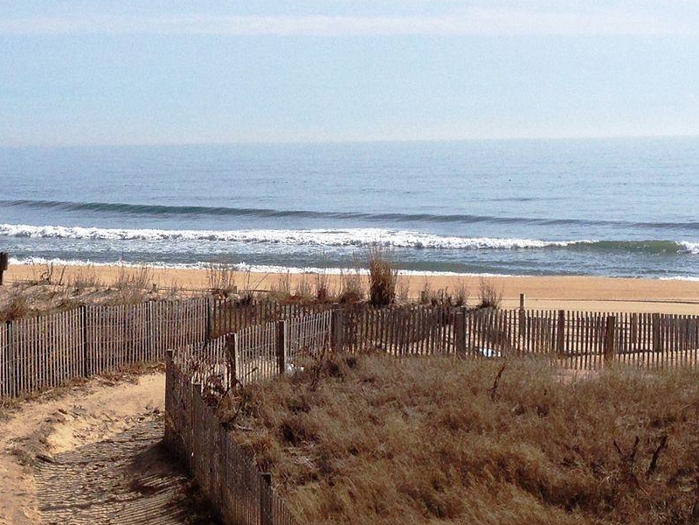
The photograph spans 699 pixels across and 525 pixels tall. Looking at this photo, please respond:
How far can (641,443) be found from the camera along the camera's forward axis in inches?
510

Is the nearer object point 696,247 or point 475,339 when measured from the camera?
point 475,339

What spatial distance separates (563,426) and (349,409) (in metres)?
2.57

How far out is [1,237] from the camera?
204ft

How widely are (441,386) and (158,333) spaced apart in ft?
18.9

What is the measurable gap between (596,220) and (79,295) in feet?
156

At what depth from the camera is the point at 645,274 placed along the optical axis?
163 ft

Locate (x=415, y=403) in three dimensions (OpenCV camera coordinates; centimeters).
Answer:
(79, 173, 1538)

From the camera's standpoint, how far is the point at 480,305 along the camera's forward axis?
24.2m

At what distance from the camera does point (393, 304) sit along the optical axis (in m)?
25.4

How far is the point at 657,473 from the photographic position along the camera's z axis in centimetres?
1203

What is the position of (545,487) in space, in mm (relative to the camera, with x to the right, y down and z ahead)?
(1795, 2086, 11733)

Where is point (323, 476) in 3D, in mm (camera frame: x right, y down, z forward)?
(-266, 2149, 12521)

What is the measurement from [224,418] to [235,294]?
1430 centimetres

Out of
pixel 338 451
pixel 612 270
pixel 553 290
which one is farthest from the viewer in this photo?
pixel 612 270

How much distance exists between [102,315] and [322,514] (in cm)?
818

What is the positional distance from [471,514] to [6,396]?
24.8ft

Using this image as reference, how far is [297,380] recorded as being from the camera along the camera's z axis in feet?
55.2

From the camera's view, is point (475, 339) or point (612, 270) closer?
point (475, 339)

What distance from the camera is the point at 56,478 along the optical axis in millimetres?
13393

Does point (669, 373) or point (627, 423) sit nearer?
point (627, 423)

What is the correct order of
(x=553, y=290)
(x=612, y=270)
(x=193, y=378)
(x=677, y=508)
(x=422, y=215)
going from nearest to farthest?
1. (x=677, y=508)
2. (x=193, y=378)
3. (x=553, y=290)
4. (x=612, y=270)
5. (x=422, y=215)

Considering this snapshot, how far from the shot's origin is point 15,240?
61.0 meters
